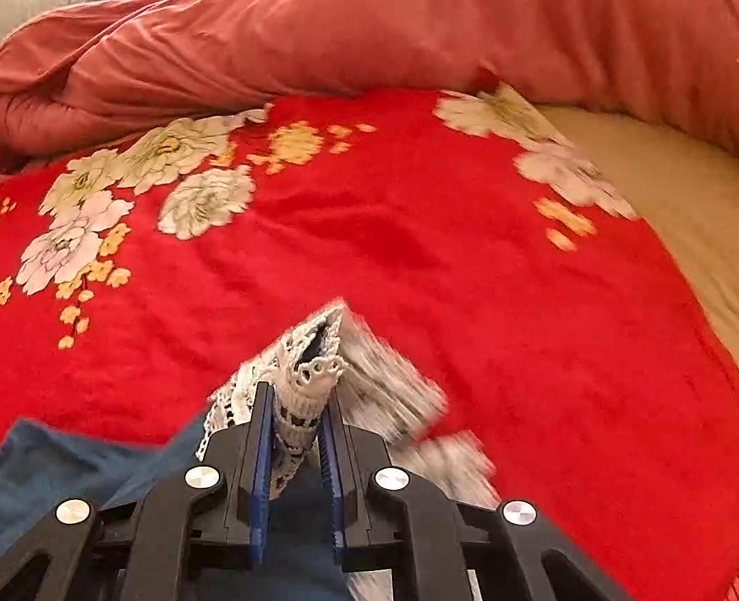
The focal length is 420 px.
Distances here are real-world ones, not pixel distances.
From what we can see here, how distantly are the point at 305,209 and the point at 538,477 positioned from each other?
28.2cm

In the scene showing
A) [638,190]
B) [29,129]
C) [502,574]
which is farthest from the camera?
[29,129]

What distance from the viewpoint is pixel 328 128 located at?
44.9cm

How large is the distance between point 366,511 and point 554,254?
0.255 metres

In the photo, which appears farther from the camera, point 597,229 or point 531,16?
point 531,16

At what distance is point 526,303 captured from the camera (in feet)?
0.841

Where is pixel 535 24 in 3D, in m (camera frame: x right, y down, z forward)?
(0.227, -0.339, 0.418)

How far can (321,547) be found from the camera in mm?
172

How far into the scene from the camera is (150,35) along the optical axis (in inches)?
19.08

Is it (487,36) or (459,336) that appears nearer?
(459,336)

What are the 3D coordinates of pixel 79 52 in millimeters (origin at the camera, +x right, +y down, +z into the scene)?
(-509, -464, 531)

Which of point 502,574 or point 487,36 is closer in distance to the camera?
point 502,574

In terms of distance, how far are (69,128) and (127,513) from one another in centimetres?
75.4

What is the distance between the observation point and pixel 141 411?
236 mm

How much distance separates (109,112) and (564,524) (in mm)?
764

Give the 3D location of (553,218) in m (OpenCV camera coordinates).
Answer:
(0.147, -0.062, 0.304)

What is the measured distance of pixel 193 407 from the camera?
0.238m

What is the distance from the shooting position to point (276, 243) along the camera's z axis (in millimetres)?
338

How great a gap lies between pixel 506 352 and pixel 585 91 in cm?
41.9

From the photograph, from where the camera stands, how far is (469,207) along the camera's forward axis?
0.330m

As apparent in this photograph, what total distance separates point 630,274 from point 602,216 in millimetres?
63

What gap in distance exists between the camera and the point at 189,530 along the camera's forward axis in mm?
59

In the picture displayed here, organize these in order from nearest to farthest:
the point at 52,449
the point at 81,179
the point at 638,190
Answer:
the point at 52,449
the point at 638,190
the point at 81,179
